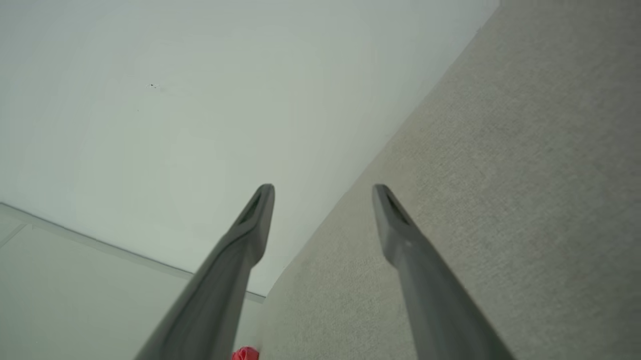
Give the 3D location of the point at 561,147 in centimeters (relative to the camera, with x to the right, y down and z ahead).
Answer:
(16.9, -2.1, 16.3)

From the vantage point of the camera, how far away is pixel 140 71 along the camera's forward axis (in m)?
0.60

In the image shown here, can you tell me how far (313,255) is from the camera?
500 mm

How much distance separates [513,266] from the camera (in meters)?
0.16

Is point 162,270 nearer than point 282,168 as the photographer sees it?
No

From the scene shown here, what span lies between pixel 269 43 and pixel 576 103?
53.6 cm

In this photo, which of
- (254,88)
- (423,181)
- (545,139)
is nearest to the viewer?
(545,139)

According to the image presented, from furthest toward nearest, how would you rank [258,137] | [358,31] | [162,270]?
[162,270], [258,137], [358,31]

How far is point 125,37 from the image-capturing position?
1.839 ft

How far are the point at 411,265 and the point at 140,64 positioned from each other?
2.510 feet

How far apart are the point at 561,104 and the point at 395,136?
251 millimetres

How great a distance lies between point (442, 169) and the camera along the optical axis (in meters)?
0.26

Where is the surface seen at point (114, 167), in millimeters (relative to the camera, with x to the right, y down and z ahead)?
(-665, -31, 775)

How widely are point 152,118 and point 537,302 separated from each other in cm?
82.9

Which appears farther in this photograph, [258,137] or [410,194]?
[258,137]

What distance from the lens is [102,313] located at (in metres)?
0.85

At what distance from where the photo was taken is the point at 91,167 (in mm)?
784

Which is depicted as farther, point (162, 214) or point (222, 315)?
point (162, 214)

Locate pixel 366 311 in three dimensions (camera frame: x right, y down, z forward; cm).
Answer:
(5.3, 15.1, 27.1)

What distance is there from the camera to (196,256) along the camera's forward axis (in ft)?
3.25

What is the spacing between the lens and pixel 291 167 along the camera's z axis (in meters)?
0.71

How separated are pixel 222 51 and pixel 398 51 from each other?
396mm

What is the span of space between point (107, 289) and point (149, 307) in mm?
177
